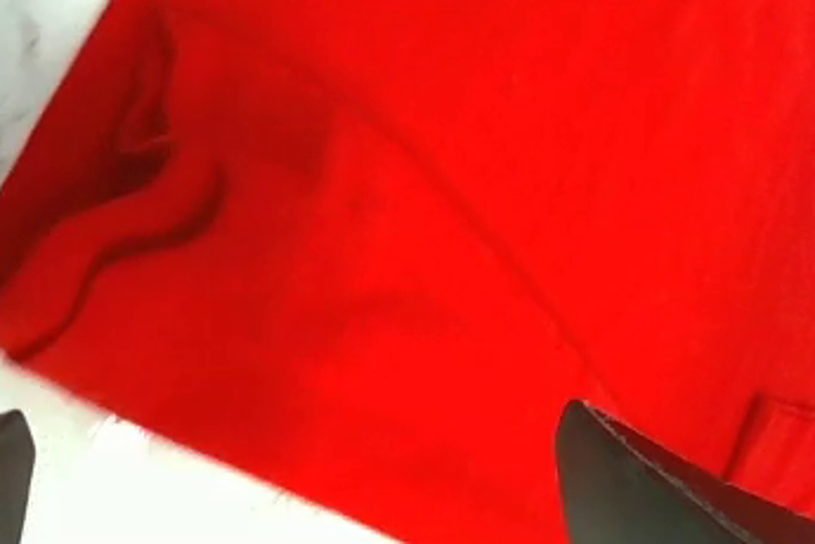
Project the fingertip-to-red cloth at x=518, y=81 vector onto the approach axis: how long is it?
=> ~0.141 metres
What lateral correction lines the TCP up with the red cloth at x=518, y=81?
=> right 0.065 metres
